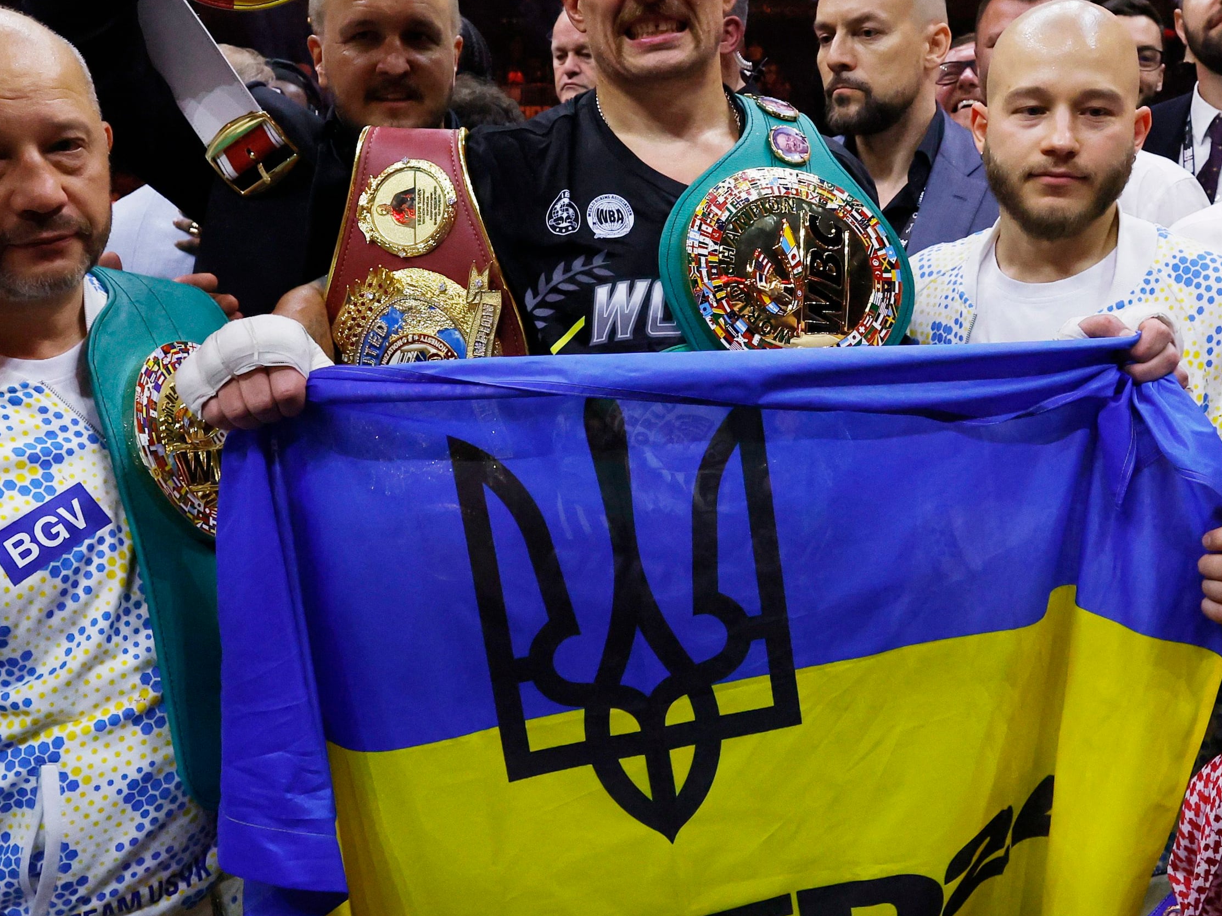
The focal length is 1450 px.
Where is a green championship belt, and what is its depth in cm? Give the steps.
Pixel: (166, 492)
Edges: (139, 278), (210, 810)
Apparent span = √((210 - 139)² + (810 - 278)²) = 537 px
Real span ≈ 46.6 cm
Depth = focal length × real span / apparent span = 1450 × 46.6 / 537 = 125.8 cm
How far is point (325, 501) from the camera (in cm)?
122.5
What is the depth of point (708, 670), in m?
1.293
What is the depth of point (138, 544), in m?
1.252
